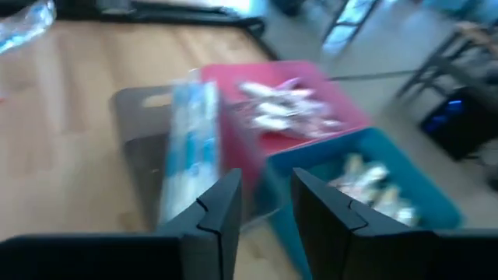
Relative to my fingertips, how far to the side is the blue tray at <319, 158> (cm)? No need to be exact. 10 centimeters right, roughly.
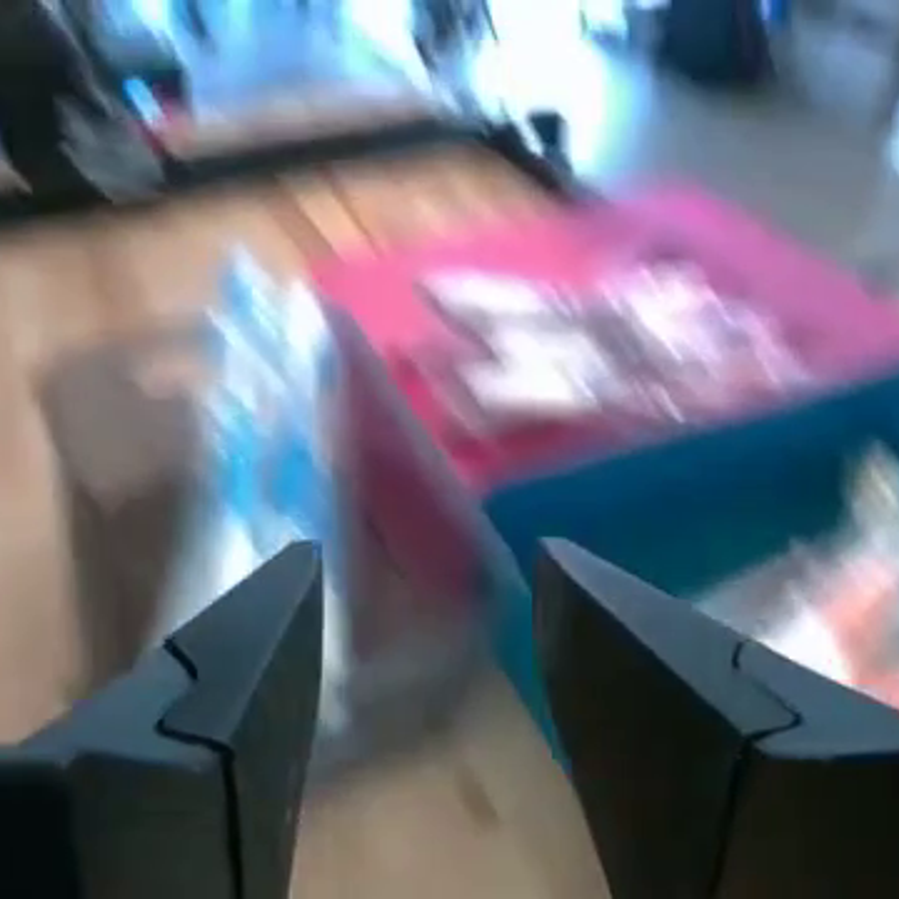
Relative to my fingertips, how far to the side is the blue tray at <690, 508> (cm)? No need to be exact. 13 centimeters right, roughly.
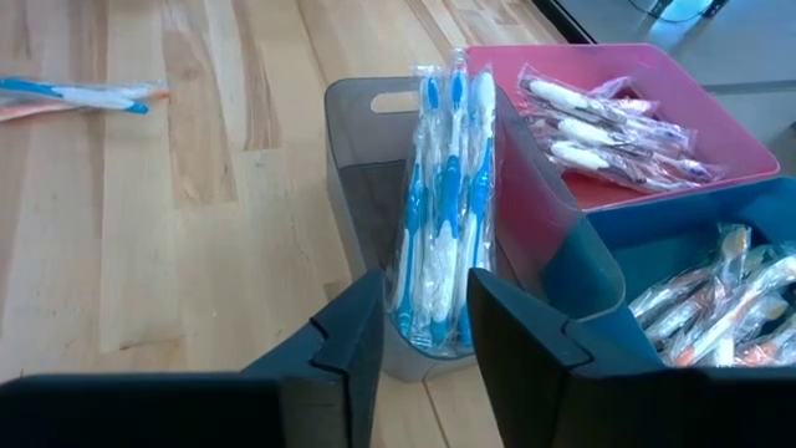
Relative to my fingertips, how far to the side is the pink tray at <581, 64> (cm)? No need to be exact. 18 centimeters right, roughly.
